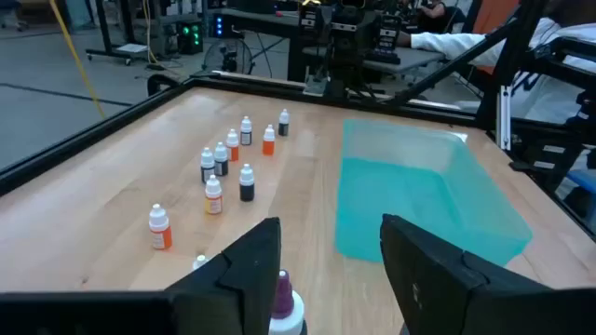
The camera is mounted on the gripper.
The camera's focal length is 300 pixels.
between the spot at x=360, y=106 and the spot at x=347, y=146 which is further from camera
The spot at x=360, y=106, by depth.
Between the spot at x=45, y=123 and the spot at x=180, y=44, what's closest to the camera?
Going with the spot at x=45, y=123.
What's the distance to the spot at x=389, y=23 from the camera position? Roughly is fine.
Around 53 centimeters.
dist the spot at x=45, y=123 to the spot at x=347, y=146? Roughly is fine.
Estimated: 283 centimeters.
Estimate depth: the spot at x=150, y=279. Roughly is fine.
Roughly 27 centimeters from the viewpoint.
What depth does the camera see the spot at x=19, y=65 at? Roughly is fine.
Roughly 344 centimeters from the viewpoint.
